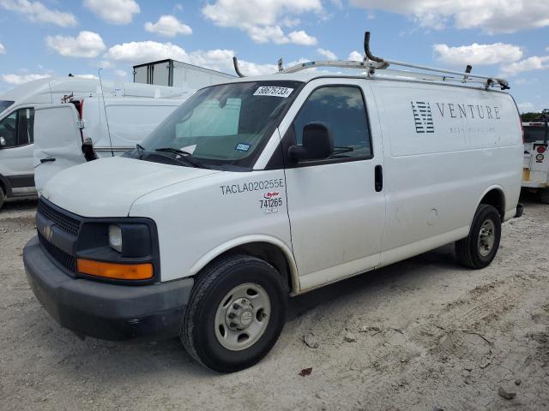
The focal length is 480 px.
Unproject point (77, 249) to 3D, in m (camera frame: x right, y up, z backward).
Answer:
(-1.22, -0.27, -2.96)

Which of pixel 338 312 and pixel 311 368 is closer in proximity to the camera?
pixel 311 368

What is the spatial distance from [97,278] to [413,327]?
263 centimetres

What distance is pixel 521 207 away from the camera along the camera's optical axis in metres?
6.39

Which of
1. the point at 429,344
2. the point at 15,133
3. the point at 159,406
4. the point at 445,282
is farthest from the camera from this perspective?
the point at 15,133

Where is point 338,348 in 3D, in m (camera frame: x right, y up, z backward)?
(0.50, -1.12, -3.75)

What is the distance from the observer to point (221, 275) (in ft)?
10.2

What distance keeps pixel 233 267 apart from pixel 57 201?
136 centimetres

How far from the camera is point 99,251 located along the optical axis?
9.67ft

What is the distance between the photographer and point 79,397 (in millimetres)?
3086

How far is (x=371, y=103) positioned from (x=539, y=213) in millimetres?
7054

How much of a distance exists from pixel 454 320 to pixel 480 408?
1300 mm

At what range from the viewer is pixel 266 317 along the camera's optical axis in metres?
3.46

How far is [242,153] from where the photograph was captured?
3.42m

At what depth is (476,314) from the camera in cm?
439

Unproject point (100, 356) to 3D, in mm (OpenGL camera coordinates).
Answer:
(-1301, -1134, -3590)

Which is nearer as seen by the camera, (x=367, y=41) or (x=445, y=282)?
(x=367, y=41)

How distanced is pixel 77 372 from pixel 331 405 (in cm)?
178

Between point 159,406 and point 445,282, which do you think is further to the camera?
point 445,282

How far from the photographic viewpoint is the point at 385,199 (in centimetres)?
414

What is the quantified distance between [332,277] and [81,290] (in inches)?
75.3

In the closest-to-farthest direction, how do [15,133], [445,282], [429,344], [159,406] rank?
[159,406] < [429,344] < [445,282] < [15,133]

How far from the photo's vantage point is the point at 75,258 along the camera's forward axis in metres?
2.99
